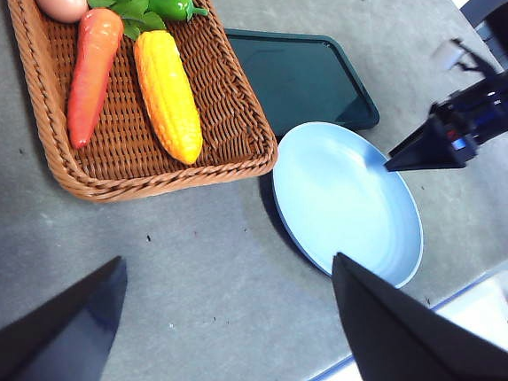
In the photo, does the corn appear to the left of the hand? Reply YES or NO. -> YES.
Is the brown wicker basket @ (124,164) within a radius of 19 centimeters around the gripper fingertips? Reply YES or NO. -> NO.
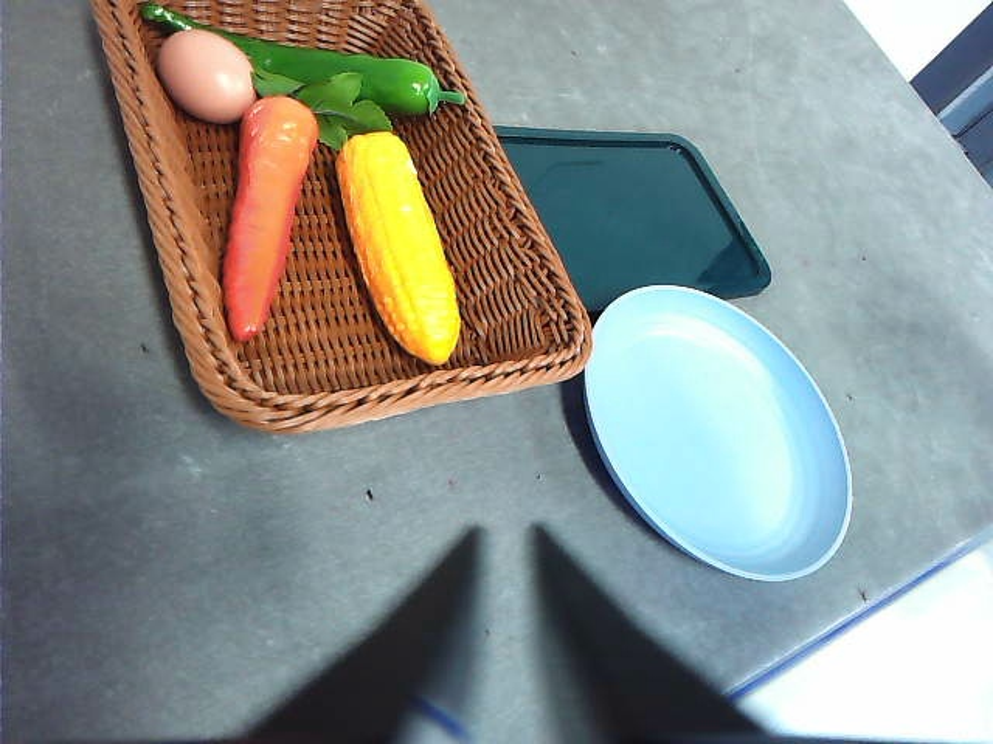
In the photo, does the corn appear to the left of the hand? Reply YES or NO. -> YES.
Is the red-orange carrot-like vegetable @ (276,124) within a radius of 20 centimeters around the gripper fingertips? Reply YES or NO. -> NO.
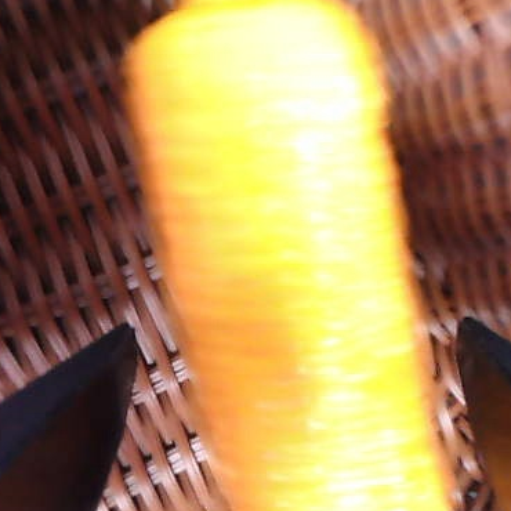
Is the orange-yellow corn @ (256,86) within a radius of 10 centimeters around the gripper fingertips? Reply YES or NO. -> YES.
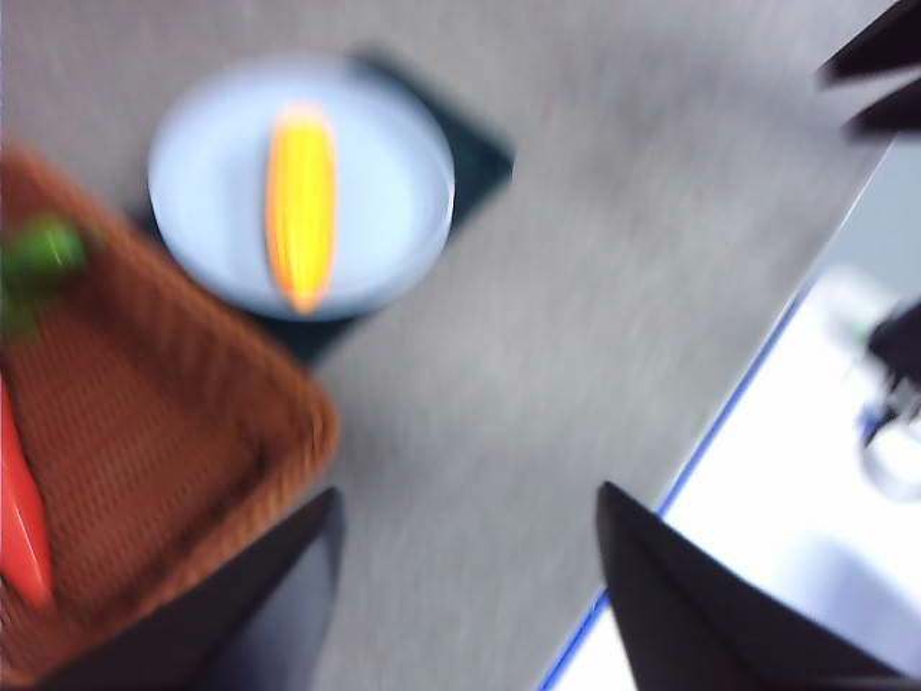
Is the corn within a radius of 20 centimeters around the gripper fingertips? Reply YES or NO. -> NO.
